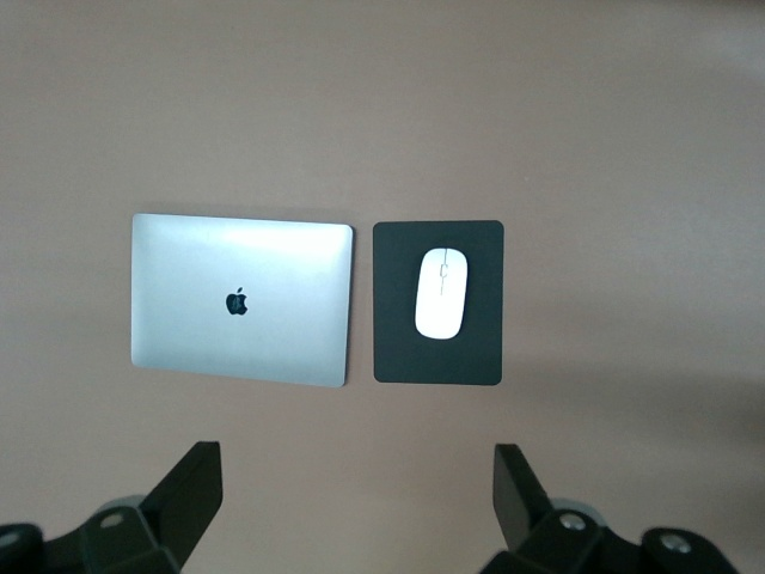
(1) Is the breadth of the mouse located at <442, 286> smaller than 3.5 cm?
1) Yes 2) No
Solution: 2) No
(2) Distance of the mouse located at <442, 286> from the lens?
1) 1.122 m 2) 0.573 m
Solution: 2) 0.573 m
